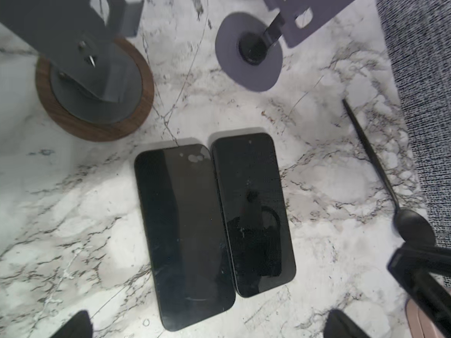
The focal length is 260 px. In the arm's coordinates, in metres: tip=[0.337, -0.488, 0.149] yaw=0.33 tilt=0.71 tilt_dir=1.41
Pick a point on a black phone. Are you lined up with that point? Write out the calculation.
Black phone: pixel (174, 172)
Where the gripper would land, going straight down: (145, 266)
Offset right in the picture: about 0.023 m
Offset up in the picture: about 0.077 m
Picture right, in the arm's axes = (cos(yaw), sin(yaw)) = (cos(0.33), sin(0.33)) = (0.946, 0.324)
Picture up, in the arm's axes = (-sin(yaw), cos(yaw)) = (-0.324, 0.946)
Move = offset right * picture right + offset up * picture up = 0.023 * (0.946, 0.324) + 0.077 * (-0.324, 0.946) = (-0.003, 0.080) m
Goal = tip + move = (0.337, -0.488) + (-0.003, 0.080) = (0.334, -0.408) m
Length of the move = sqrt((-0.003)^2 + 0.080^2) = 0.080 m
Lined up (within 0.02 m)? 0.080 >= 0.02, so no
